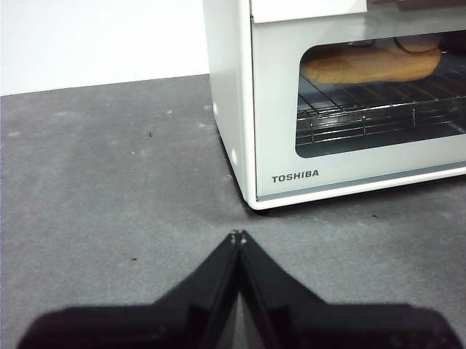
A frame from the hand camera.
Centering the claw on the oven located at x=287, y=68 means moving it 0.032 m to the right and 0.060 m up.
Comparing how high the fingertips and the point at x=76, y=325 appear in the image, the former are higher.
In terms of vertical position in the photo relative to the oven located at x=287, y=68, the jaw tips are further down.
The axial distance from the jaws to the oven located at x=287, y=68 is 0.132 m.
